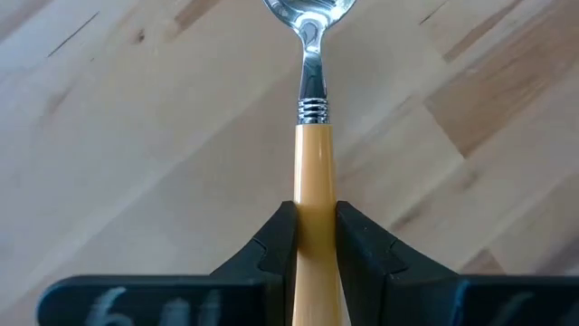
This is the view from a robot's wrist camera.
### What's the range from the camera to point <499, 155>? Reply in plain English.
From where the picture was taken, point <499, 155> is about 15.1 cm away.

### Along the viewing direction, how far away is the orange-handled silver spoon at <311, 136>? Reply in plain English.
In this image, the depth of the orange-handled silver spoon at <311, 136> is roughly 10.2 cm.

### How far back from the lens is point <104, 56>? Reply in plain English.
From where the picture was taken, point <104, 56> is about 12.9 cm away.

